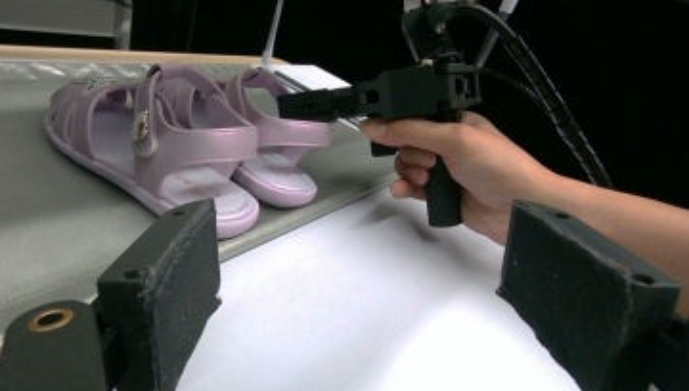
Would pixel (184, 271) be more than 0.2 metres from the camera in this shot? Answer in JSON.
Answer:
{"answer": false}
How much distance separates the camera from pixel (125, 213), in meters? Answer in JSON.
Answer:
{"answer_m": 0.229}
Estimate the distance from the camera to pixel (251, 39). I need it in meters. Answer in JSON.
Answer:
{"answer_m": 1.735}
